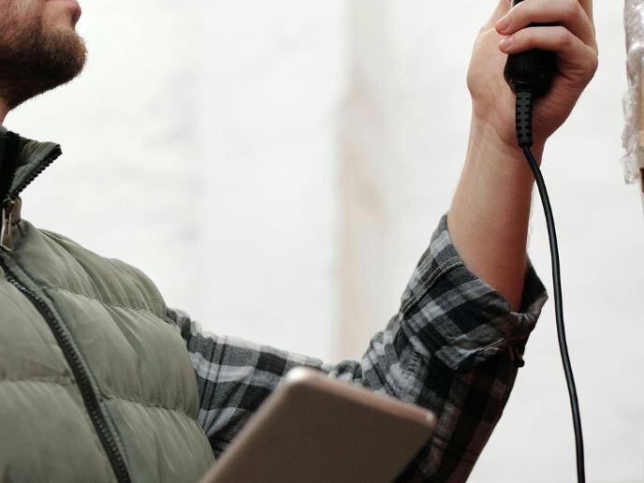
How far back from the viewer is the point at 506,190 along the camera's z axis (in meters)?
2.18

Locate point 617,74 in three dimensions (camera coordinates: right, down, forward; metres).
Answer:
(0.98, -0.56, 6.25)

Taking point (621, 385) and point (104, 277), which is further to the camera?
point (621, 385)

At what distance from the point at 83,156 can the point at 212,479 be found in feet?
17.6

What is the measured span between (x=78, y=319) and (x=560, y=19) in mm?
642

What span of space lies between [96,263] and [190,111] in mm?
4458

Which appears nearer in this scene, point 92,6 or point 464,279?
point 464,279

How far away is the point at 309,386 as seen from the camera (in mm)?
1362

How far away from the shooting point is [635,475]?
5879 mm

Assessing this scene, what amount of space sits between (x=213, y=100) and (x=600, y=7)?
1310mm

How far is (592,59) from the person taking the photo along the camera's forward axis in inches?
83.6

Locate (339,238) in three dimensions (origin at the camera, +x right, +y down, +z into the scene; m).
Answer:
(0.05, -0.01, 5.91)

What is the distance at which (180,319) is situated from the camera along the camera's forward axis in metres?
2.44

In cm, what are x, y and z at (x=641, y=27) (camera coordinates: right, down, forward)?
(33, -22, 195)

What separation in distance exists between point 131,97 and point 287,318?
1.30 metres

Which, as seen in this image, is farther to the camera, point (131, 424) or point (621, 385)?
point (621, 385)

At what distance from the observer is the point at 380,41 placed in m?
6.49

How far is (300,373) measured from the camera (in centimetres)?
134

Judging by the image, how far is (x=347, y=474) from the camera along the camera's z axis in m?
1.56

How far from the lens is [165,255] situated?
6509 millimetres

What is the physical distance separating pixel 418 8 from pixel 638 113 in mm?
4674
